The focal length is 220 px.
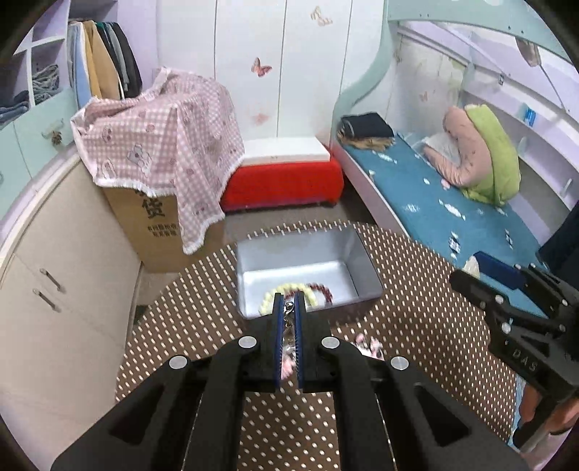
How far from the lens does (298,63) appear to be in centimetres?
105.7

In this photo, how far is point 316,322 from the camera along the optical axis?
0.09 meters

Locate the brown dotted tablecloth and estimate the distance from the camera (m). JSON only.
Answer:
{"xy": [415, 326], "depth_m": 0.252}

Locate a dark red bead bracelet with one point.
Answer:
(324, 292)

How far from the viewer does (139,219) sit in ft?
2.75

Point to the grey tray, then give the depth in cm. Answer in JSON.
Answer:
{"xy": [356, 261], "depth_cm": 27.3}

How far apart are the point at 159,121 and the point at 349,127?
1.06 meters

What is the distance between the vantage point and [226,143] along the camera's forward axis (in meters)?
1.10

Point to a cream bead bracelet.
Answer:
(269,297)

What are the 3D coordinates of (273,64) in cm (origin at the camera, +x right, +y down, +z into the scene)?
(-10.6, -108.7, 104.5)

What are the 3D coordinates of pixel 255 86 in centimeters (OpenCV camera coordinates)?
(-21.9, -97.5, 114.0)

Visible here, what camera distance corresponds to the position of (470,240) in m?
0.78

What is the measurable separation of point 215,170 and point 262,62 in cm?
77.6

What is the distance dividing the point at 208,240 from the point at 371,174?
0.91m

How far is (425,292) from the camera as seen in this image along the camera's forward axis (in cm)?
28.6

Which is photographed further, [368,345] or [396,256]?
[396,256]

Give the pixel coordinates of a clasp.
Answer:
(288, 310)

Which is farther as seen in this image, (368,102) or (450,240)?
(368,102)

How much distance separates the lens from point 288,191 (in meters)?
1.35

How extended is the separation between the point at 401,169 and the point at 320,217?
0.61 meters

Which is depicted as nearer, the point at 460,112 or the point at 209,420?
the point at 209,420

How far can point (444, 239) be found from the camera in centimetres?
77.6
